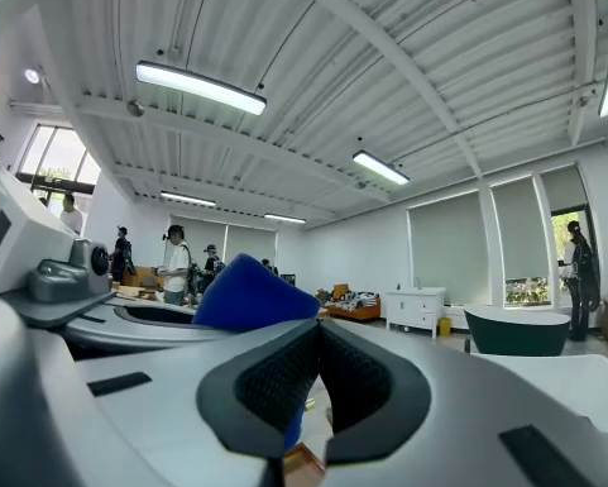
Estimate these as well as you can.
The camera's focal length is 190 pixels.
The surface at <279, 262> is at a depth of seventeen feet.
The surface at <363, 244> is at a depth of fifteen feet.
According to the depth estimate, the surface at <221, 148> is nine feet from the camera.
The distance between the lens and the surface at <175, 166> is ten feet.
